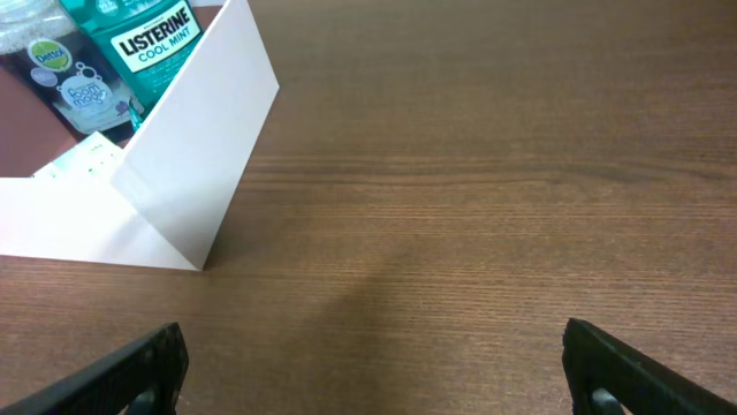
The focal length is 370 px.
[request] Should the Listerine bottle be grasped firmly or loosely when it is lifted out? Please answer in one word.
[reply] Firmly
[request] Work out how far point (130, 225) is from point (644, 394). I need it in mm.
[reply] Approximately 223 millimeters.
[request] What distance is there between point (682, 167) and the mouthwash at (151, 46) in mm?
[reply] I'd say 361 millimeters.
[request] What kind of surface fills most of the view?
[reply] The surface is a dark brown tabletop with a wood-grain pattern.
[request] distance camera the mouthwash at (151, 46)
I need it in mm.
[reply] Depth: 252 millimeters.
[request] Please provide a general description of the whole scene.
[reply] An open box with white outer sides stands in the upper left corner, holding a green Listerine bottle and a dark bottle with a Dettol label, among other items. The rest of the brown wood-grain surface is empty. Two dark gripper fingers are visible at the lower edge of the photo.
